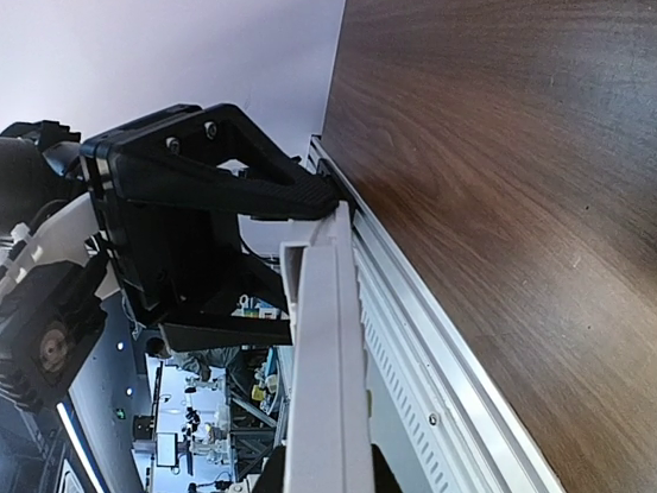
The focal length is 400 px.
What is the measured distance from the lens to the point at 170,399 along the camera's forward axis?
11.441ft

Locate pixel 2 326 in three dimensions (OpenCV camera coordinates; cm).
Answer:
(-10.2, 2.5, 9.6)

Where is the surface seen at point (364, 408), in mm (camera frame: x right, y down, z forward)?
(7, 30, 71)

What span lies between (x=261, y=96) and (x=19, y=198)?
0.61 metres

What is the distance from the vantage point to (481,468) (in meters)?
0.25

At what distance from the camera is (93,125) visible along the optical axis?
662 millimetres

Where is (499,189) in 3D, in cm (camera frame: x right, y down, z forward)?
(11.8, -3.9, 26.0)

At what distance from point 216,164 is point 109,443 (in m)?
5.80

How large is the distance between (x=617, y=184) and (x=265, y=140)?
0.17m

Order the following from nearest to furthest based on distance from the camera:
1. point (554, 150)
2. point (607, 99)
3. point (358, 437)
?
point (358, 437) < point (607, 99) < point (554, 150)

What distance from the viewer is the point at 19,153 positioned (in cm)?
15.8

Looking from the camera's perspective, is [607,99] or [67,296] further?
[607,99]

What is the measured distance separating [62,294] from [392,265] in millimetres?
342

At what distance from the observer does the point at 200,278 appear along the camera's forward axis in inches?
7.73

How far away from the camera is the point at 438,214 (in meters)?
0.34

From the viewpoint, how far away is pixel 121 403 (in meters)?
5.08

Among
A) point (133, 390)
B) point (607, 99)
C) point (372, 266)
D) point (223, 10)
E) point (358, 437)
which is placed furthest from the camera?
point (133, 390)

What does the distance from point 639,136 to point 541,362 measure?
0.14 m

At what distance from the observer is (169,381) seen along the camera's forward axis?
11.985 ft

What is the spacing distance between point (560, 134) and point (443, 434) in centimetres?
24.3

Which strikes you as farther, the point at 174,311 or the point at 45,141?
the point at 45,141

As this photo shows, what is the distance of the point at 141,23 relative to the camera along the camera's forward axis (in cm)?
59.4
